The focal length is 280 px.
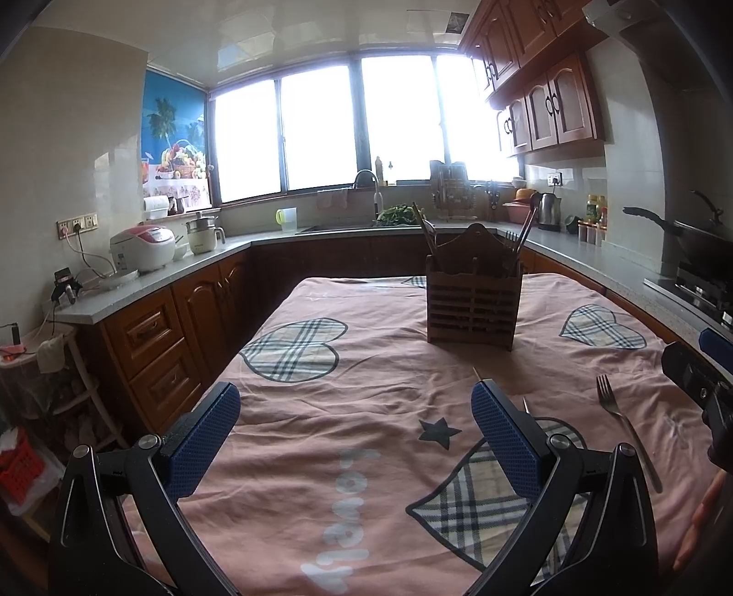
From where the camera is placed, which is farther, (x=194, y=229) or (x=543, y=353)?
(x=194, y=229)

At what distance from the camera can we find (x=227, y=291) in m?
1.37

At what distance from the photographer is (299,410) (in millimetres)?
305

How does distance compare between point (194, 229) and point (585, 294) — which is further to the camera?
point (194, 229)

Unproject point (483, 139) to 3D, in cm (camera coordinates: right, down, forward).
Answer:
(104.6, -129.2, 182.8)

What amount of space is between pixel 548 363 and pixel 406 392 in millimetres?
222

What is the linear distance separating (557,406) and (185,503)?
1.341ft

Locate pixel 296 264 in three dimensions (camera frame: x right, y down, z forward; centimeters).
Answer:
(-32.4, -21.1, 161.0)

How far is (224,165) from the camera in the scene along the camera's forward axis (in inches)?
85.49

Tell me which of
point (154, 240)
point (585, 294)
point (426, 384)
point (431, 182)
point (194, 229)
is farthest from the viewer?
point (431, 182)

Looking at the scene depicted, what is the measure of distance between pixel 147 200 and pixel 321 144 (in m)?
1.40

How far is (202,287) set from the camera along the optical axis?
1164 millimetres

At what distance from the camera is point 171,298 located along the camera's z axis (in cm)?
96.1

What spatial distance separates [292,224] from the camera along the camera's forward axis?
6.185 feet

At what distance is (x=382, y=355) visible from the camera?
411 millimetres

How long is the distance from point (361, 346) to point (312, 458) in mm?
219

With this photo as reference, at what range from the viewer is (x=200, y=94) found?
5.777ft
